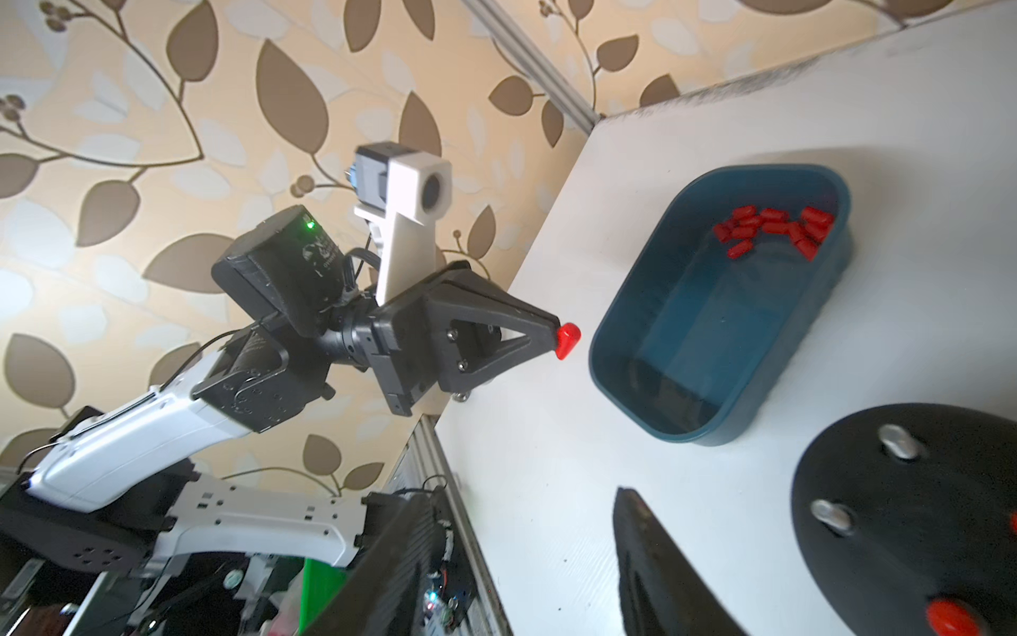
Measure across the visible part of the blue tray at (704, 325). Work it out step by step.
True span ≈ 16.6 cm
Edge pixels: (646, 244), (801, 338)
Apparent span = √((801 - 646)² + (338 - 244)²) = 181 px
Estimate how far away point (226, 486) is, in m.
0.425
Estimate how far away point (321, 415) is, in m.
0.739
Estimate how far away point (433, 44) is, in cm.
66.9
